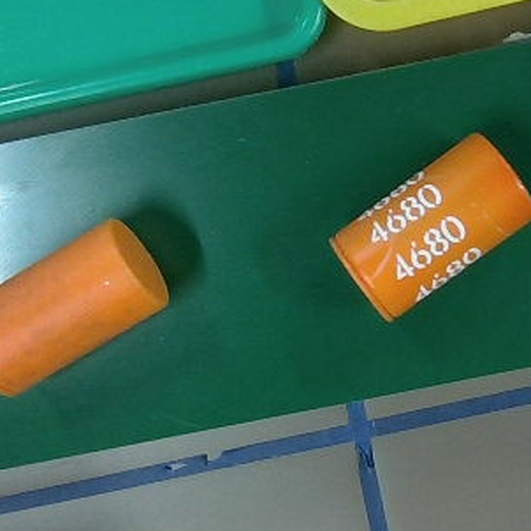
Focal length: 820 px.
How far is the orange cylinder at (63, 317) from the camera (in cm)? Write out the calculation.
Physical span ≈ 4.5 cm
Endpoints: (33, 266), (85, 353)
Span in pixels = √((85 − 33)² + (353 − 266)²) = 101 px
Depth = focal length × physical span ÷ span in pixels = 820 × 4.5 ÷ 101 = 36.5 cm
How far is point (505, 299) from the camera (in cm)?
38.0
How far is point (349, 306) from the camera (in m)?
0.380
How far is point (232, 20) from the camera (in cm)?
43.0
